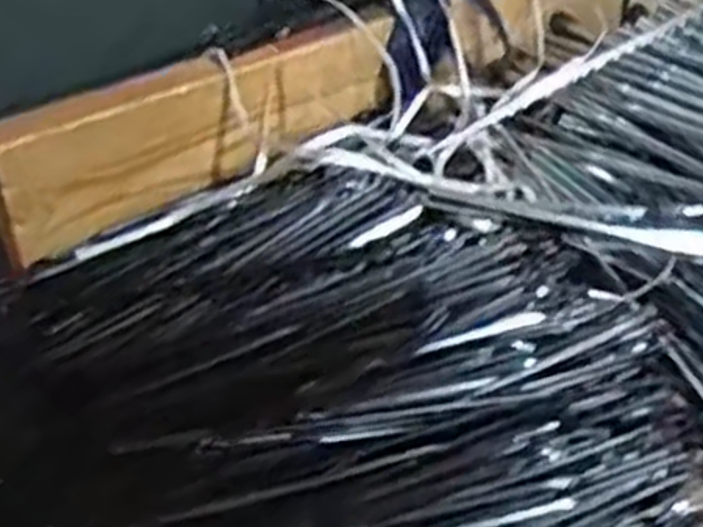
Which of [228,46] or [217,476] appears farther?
[228,46]

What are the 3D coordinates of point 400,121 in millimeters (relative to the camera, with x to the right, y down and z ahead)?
(36, -104, 760)

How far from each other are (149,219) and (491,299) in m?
0.262

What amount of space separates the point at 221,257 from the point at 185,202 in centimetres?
8.3

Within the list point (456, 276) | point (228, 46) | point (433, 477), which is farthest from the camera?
point (228, 46)

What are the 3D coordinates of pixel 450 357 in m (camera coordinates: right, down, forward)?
(0.056, 0.052, 0.596)

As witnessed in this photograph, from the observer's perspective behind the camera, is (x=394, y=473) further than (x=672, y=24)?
No

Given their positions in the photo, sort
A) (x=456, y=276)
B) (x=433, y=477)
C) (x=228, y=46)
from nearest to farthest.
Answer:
(x=433, y=477), (x=456, y=276), (x=228, y=46)

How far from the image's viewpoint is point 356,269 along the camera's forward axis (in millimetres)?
655

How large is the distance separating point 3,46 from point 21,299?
59.1 centimetres

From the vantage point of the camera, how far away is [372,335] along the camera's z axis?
609 mm

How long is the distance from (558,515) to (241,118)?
15.03 inches

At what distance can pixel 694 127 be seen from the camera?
77.9cm

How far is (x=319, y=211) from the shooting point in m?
0.700

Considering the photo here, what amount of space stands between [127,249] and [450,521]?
0.306 meters

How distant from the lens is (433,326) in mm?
607

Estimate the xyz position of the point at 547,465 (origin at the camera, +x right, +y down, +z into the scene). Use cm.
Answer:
(10.3, 10.5, 55.4)

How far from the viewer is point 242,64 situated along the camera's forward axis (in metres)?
0.759

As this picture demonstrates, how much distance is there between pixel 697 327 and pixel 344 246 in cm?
23.0

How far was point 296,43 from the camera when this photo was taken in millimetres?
779

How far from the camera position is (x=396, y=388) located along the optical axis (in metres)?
0.586

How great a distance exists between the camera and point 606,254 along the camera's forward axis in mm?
676

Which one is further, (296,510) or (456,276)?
(456,276)
